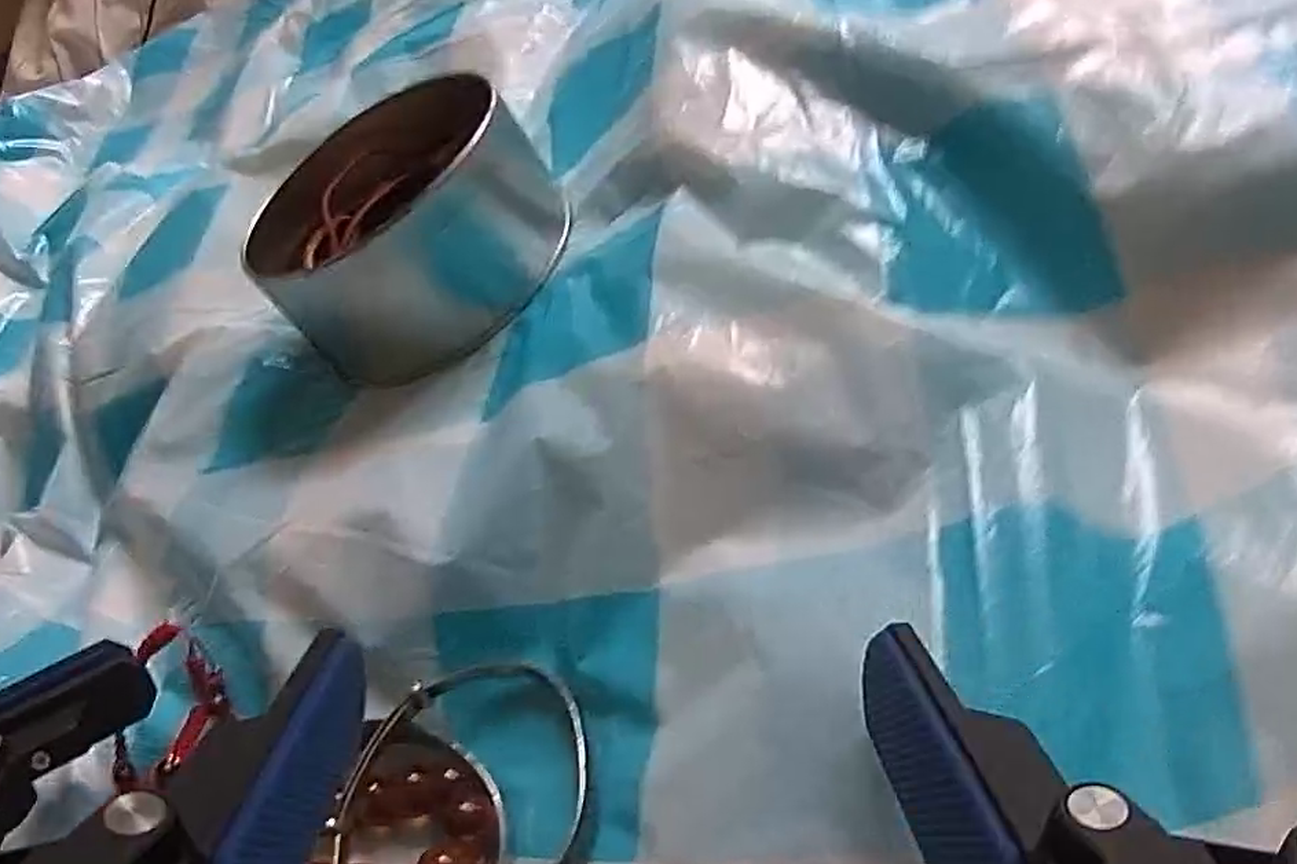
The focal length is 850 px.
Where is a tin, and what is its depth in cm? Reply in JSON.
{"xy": [411, 252], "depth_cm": 22.4}
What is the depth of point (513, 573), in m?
0.178
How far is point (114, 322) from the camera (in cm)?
34.1
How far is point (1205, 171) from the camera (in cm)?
14.4
